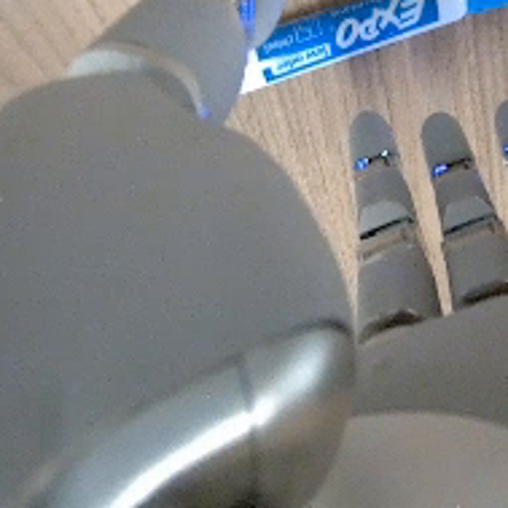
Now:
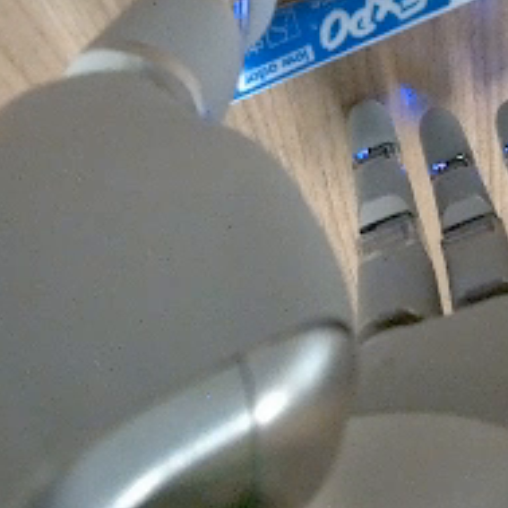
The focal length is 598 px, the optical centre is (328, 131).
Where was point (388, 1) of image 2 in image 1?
[390, 14]
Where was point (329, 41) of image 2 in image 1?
[342, 42]
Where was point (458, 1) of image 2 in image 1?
[446, 19]
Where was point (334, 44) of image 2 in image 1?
[347, 44]
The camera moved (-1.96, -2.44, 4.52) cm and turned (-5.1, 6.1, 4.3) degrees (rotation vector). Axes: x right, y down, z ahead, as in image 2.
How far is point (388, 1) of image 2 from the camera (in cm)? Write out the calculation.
In image 1: (390, 14)
Lens distortion: small, but non-square pixels can throw off triangulation
Estimated depth ≈ 15.8 cm
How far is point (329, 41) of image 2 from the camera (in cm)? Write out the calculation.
In image 1: (342, 42)
Lens distortion: small, but non-square pixels can throw off triangulation
Estimated depth ≈ 15.8 cm
